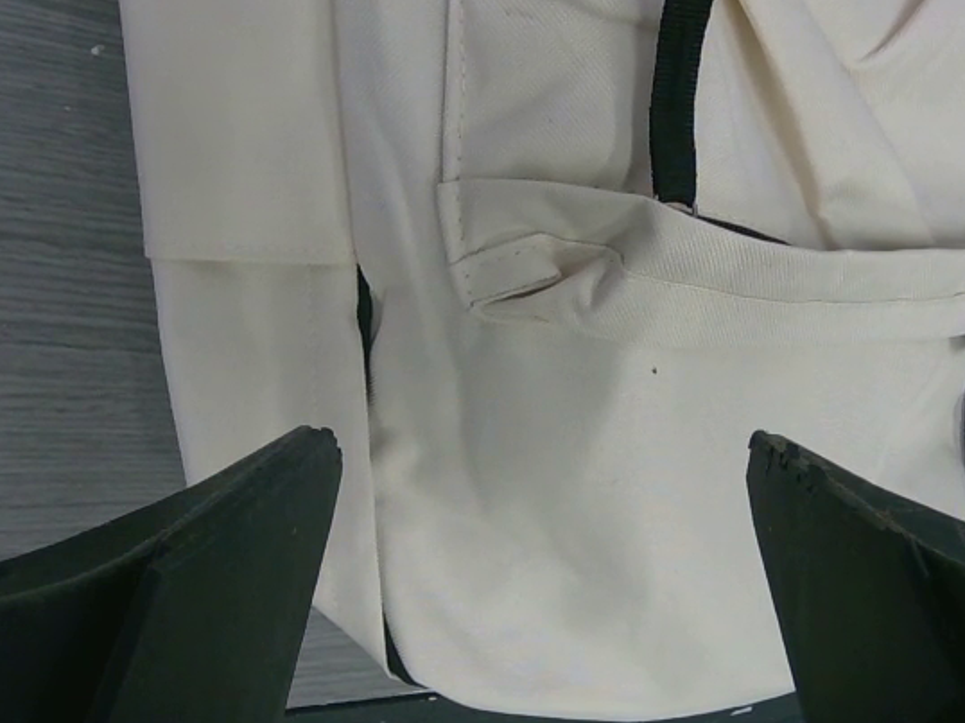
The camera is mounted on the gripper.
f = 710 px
[request] If you covered the left half of this photo with your hand, would most of the black strip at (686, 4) still be visible?
[reply] Yes.
[request] Which way should the black strip be pushed to move it toward the middle of the photo, left or right?
[reply] Left.
